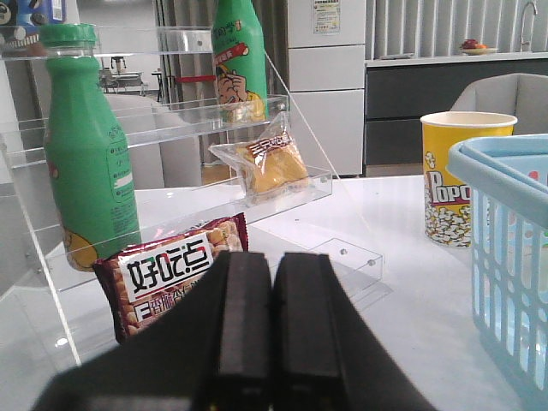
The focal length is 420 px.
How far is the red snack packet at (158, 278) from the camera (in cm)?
37.3
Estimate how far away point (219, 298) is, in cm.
9.0
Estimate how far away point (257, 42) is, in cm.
52.9
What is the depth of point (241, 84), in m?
0.531
